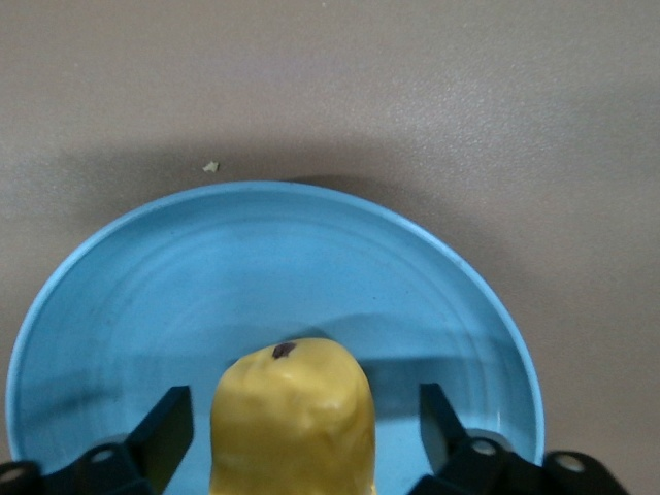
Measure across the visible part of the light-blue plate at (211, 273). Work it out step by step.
True size ≈ 17.5 cm
Edges: (18, 338), (521, 338)
Apparent size = 521 − 18 = 503 px
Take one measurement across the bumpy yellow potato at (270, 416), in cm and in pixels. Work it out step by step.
True size ≈ 5.3 cm
Edges: (211, 416), (373, 416)
Apparent size = 373 − 211 = 162 px
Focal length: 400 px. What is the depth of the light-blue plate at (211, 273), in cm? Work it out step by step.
Distance = focal length × true size / apparent size = 400 × 17.5 / 503 = 13.9 cm
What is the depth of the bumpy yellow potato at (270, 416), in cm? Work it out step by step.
Distance = focal length × true size / apparent size = 400 × 5.3 / 162 = 13.1 cm
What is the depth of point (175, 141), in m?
0.149
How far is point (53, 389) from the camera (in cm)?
15.4
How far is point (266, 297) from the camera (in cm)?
15.4
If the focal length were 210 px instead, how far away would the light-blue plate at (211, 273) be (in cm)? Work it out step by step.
Distance = focal length × true size / apparent size = 210 × 17.5 / 503 = 7.3 cm
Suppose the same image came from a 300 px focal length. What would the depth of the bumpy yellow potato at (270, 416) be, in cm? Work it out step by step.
Distance = focal length × true size / apparent size = 300 × 5.3 / 162 = 9.8 cm
